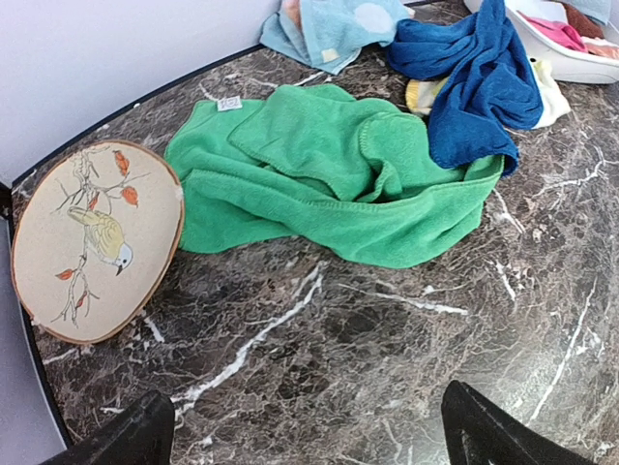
Is the green towel @ (327, 167) further left than the gripper is? (Y/N) -> N
What distance is the light blue towel @ (336, 26) from the robot's fingertips? Measure in cm. -> approximately 35.7 cm
From the tips of the fingers, how far forward along the approach axis is the green towel @ (327, 167)? Measure in cm. -> approximately 19.9 cm
